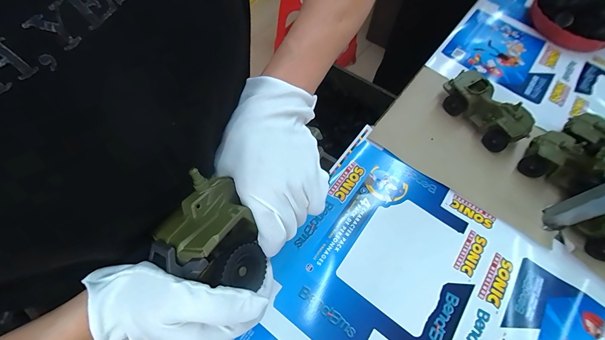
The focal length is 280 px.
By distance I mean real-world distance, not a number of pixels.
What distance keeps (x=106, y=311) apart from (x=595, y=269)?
69.1 cm

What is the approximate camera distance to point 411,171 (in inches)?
21.72

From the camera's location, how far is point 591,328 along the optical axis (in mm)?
438

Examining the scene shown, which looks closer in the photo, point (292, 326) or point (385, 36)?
point (292, 326)

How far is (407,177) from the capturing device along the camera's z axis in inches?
21.46

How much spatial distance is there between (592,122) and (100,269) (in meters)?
0.81

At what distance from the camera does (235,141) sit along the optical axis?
0.23 metres

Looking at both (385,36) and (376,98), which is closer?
(376,98)

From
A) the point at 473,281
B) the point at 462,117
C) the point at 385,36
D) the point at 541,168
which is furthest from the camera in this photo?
the point at 385,36

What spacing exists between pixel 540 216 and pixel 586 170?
0.352ft

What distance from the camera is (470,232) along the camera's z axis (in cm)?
49.7

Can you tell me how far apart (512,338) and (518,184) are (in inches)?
11.30

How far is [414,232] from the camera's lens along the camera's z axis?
0.49 meters

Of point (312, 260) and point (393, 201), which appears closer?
point (312, 260)

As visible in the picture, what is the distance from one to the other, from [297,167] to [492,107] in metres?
0.53

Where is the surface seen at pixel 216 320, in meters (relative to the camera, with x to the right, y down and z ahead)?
(-0.056, 0.097, 0.181)

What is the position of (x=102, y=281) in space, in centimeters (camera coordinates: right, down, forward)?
(-14.1, 7.9, 19.8)

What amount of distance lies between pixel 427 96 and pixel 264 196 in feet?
1.90

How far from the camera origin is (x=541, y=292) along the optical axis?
0.46 m

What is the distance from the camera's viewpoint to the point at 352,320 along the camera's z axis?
0.42 m

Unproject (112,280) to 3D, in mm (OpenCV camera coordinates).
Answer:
(-134, 78, 198)

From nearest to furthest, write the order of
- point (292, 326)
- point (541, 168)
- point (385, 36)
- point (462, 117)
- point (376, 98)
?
point (292, 326) → point (541, 168) → point (462, 117) → point (376, 98) → point (385, 36)

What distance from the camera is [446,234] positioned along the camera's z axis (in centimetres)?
49.7
